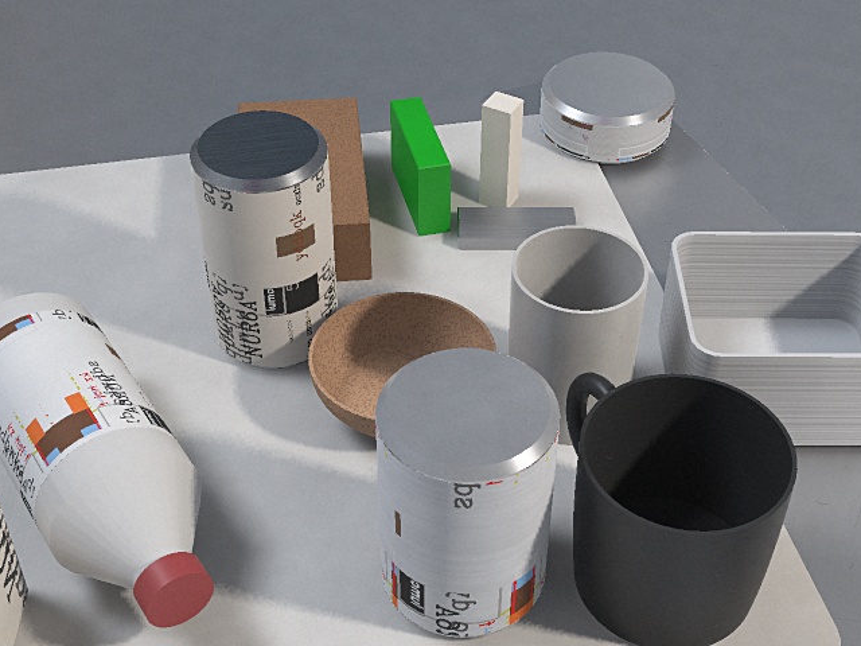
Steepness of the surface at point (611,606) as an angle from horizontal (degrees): 86°
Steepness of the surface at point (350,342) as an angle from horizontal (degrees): 52°
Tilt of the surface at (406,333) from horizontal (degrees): 46°
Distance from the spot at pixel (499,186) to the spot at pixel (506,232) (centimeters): 3.4 cm
